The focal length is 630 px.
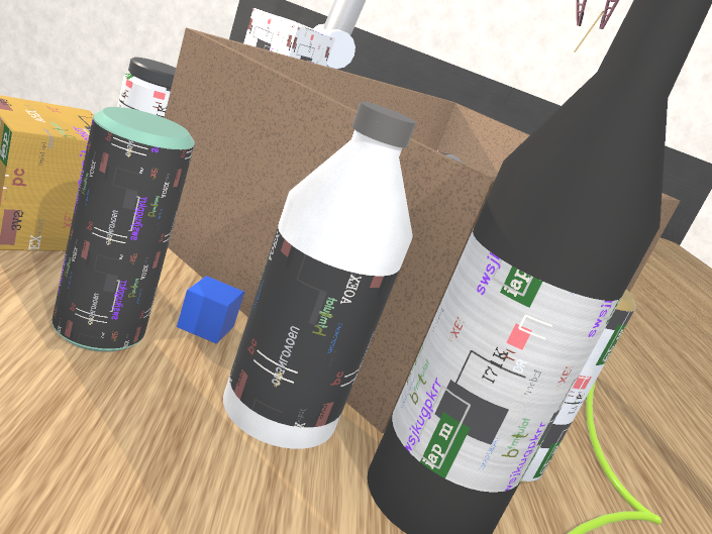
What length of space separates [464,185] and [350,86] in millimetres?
339

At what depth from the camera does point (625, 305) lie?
1.153 ft

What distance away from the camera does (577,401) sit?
14.70 inches

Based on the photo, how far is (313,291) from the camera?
1.041 feet

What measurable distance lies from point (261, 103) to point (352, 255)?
0.623 ft

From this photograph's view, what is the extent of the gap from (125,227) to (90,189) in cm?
2.6

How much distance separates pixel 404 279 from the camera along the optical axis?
377 millimetres

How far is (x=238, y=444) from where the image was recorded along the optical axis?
34.1cm

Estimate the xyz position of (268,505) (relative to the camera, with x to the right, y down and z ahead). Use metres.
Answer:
(-0.042, 0.115, 0.309)

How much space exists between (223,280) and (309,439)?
175 mm

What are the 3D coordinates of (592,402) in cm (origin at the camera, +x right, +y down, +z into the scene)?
(19.9, 11.4, 53.1)

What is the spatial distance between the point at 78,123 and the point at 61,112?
23mm

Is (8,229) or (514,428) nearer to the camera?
(514,428)

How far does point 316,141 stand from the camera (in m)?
0.417

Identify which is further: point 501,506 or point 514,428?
point 501,506

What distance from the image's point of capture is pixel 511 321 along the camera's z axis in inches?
10.96

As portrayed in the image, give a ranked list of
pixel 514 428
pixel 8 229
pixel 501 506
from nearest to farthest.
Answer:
pixel 514 428
pixel 501 506
pixel 8 229

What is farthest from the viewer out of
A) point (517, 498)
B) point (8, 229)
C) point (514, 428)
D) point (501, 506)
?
point (8, 229)

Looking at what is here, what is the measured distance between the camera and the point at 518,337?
0.915 feet

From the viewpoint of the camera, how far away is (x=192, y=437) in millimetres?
334

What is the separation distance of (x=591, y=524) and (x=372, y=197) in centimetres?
23.7

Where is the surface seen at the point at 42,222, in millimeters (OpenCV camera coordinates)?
(-218, -31, 447)
